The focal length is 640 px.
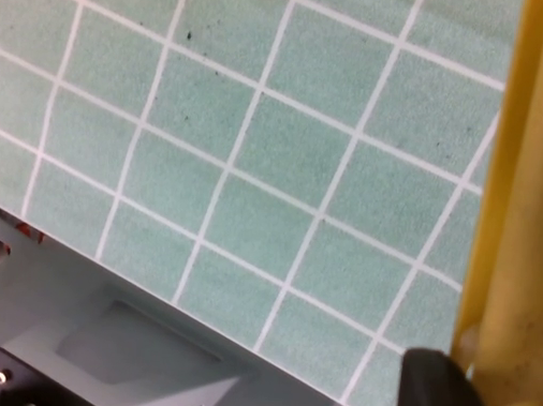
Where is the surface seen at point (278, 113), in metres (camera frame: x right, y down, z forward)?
(0.003, -0.041, 0.291)

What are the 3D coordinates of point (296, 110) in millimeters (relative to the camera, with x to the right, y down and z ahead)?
(11, -41, 289)

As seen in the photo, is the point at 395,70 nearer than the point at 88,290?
Yes

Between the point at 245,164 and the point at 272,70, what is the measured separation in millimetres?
45

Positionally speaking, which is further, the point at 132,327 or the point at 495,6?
the point at 132,327

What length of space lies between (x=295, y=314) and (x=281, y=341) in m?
0.02

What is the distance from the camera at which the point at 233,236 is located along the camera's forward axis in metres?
0.31

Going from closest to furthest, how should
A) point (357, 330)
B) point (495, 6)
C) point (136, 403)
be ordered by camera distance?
point (495, 6) < point (357, 330) < point (136, 403)

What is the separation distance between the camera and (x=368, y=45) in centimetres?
27.4

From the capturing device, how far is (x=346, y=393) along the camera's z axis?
311mm

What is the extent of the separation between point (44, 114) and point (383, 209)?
0.574 ft

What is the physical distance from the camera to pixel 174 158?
311 mm

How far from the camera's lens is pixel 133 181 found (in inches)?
12.59

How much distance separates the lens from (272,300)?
1.026ft

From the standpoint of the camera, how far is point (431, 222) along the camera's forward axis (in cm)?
28.3

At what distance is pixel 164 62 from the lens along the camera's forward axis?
30.1 cm

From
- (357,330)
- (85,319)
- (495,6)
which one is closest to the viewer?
(495,6)

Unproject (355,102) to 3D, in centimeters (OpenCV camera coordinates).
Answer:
(3.6, -4.3, 28.1)

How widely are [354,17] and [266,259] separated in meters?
0.12

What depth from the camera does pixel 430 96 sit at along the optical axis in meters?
0.27

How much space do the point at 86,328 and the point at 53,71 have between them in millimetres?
190

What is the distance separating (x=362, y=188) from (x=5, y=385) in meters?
0.22
